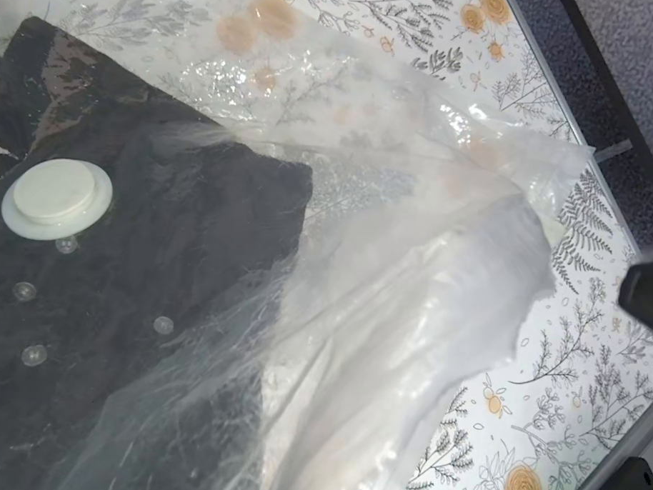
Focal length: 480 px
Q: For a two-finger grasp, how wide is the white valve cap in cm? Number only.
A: 5.9
